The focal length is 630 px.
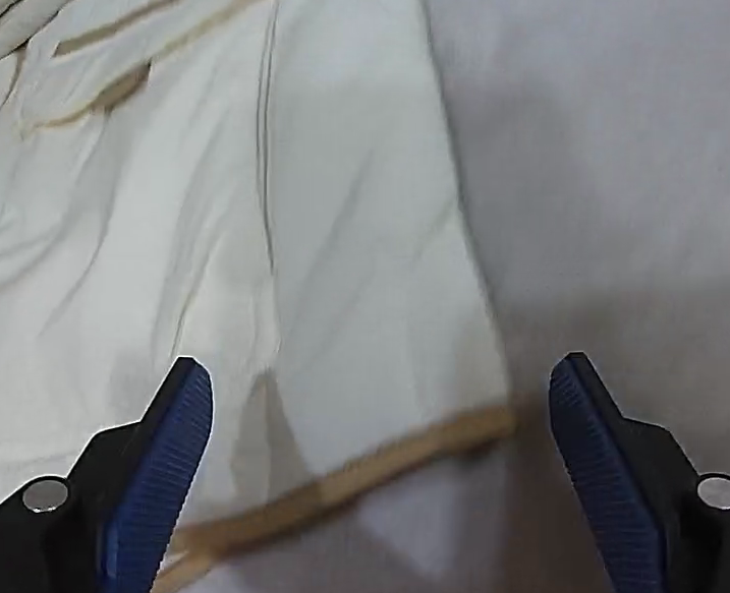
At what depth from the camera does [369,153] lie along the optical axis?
193 mm

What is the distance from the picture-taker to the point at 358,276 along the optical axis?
0.591ft

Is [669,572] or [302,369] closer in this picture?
[669,572]

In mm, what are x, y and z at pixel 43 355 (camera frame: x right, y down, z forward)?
(-118, 25, 209)

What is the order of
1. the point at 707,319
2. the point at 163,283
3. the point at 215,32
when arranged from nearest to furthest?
the point at 707,319 → the point at 163,283 → the point at 215,32

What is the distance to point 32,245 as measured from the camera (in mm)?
237

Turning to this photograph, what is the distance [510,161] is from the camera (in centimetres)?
19.7

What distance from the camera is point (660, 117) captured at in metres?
0.181

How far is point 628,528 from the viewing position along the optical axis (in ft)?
0.258

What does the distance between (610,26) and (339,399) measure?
0.162 meters

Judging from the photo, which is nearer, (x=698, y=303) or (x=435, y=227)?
(x=698, y=303)

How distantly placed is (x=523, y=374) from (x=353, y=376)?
45 mm

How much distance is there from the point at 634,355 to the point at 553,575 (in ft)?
0.200

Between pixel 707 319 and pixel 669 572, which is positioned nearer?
pixel 669 572

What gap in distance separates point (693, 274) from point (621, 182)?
0.125ft

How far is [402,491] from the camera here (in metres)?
0.162

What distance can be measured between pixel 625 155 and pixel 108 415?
0.186 metres

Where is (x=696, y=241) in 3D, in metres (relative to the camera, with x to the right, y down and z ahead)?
(0.094, -0.013, 0.160)

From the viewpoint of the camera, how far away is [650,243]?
0.166m

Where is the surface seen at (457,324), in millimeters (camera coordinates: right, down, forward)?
(24, 8, 164)

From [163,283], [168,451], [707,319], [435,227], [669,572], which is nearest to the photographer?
[669,572]

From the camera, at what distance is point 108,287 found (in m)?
0.210

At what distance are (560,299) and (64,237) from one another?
0.185 metres
